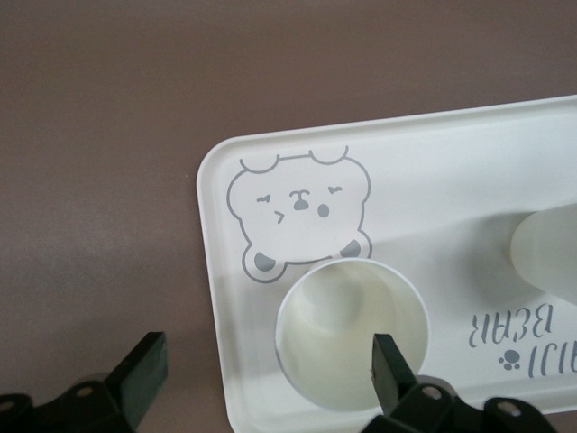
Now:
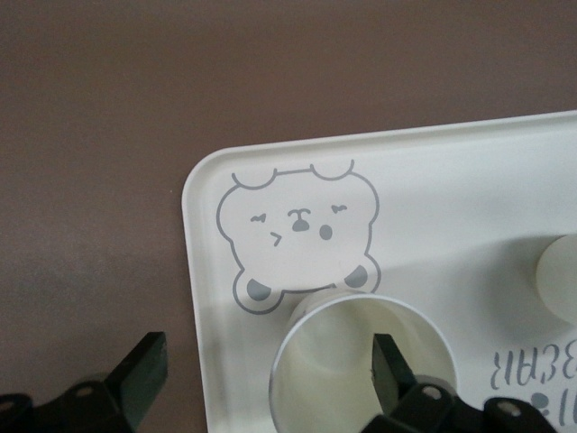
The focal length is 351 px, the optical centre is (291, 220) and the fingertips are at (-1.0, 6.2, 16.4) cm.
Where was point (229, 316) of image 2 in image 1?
[239, 285]
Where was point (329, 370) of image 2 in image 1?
[328, 331]
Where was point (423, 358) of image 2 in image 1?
[407, 322]
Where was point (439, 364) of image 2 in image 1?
[422, 327]
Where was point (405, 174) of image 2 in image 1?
[394, 158]
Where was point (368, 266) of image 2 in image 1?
[361, 240]
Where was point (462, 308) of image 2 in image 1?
[443, 277]
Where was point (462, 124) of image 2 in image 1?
[446, 113]
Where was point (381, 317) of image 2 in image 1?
[373, 286]
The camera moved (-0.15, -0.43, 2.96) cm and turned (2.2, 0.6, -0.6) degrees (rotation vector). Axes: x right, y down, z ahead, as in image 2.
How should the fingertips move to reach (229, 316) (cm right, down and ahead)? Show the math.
In image 1: (239, 285)
Lens distortion: small
With the camera's turn undone = (239, 285) rotated by (-2.2, -0.6, 0.6) degrees = (234, 299)
Shift in y = 299 - 316 = -17 px
Pixels from centre = 299 - 220 = 79 px
Depth = (focal length × move down - pixels from centre × move ahead) / shift = (351 × (-0.43) - 79 × 2.96) / (-17) = (-150.93 - 233.84) / (-17) = -384.77 / (-17) = 22.6 cm
Right of the camera = (x - centre x) × depth / focal length = (229 - 291) × 22.6 / 351 = -4.0 cm
Down from the camera = (y - centre y) × depth / focal length = (316 - 220) × 22.6 / 351 = 6.2 cm
Offset = (right, down, depth) - fingertips = (-4.0, 6.2, 22.6) - (-1.0, 6.2, 16.4) = (-3.0, 0.0, 6.2) cm
If I closed now, would that point be between the fingertips? no
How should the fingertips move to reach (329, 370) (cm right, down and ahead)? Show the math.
In image 1: (328, 331)
Lens distortion: small
With the camera's turn undone = (328, 331) rotated by (-2.2, -0.6, 0.6) degrees = (323, 346)
Shift in y = 346 - 370 = -24 px
Pixels from centre = 346 - 220 = 126 px
Depth = (focal length × move down - pixels from centre × move ahead) / shift = (351 × (-0.43) - 126 × 2.96) / (-24) = (-150.93 - 372.96) / (-24) = -523.89 / (-24) = 21.8 cm
Right of the camera = (x - centre x) × depth / focal length = (329 - 291) × 21.8 / 351 = 2.4 cm
Down from the camera = (y - centre y) × depth / focal length = (370 - 220) × 21.8 / 351 = 9.3 cm
Offset = (right, down, depth) - fingertips = (2.4, 9.3, 21.8) - (-1.0, 6.2, 16.4) = (3.4, 3.1, 5.4) cm
If I closed now, would that point be between the fingertips? no
